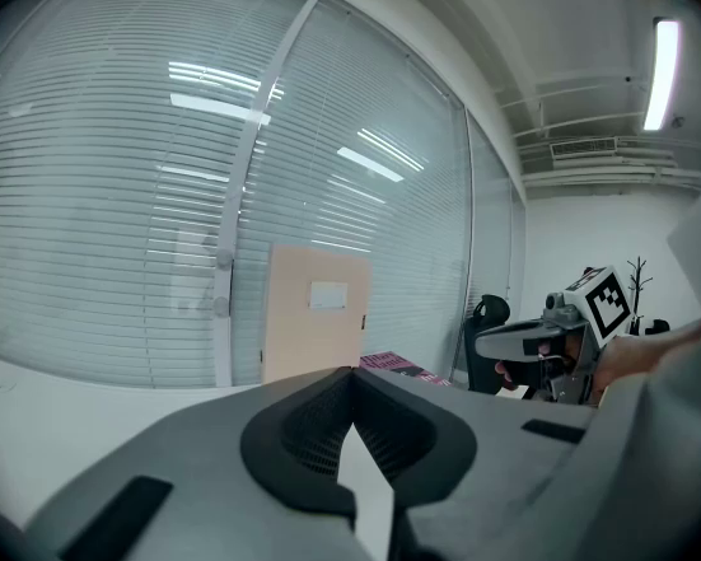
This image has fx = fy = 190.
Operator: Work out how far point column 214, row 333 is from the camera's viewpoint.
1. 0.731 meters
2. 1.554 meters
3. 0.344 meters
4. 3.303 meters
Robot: 3. 0.344 meters
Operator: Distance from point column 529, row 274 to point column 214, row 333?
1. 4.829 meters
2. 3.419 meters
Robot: 2. 3.419 meters
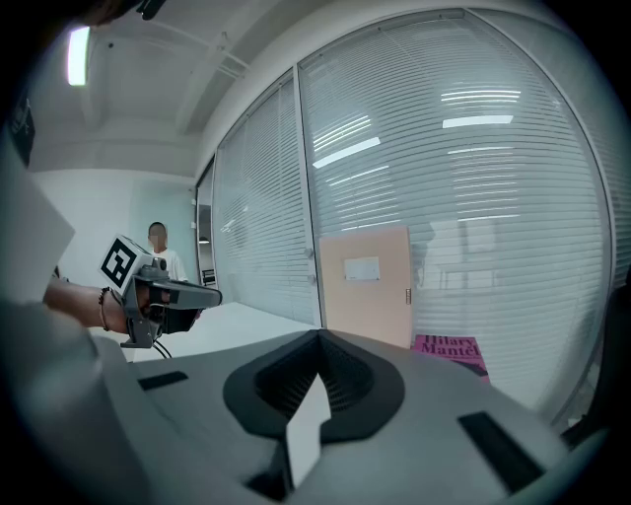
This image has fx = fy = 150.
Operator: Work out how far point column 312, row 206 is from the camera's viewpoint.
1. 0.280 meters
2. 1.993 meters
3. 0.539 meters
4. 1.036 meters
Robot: 3. 0.539 meters
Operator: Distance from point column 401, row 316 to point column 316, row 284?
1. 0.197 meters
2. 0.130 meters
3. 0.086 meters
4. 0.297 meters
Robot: 4. 0.297 meters
